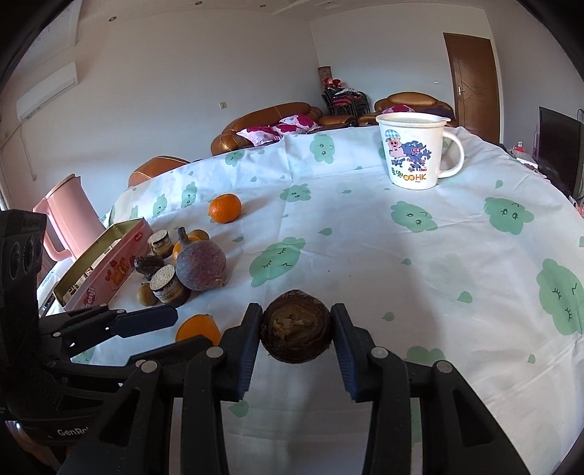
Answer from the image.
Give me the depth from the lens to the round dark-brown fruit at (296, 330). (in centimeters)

9.9

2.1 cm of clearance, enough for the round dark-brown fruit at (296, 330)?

Nope

